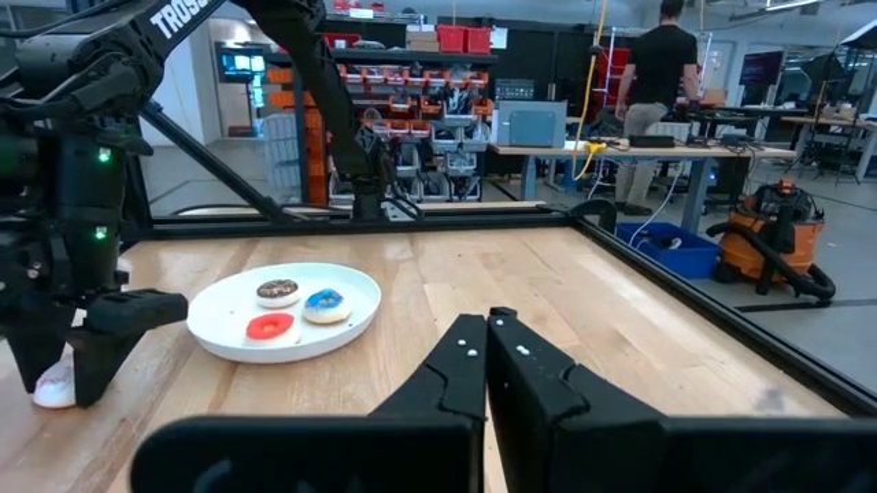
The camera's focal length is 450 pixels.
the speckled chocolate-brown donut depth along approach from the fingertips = 0.34 m.
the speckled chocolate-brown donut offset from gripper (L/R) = 0.19 m left.
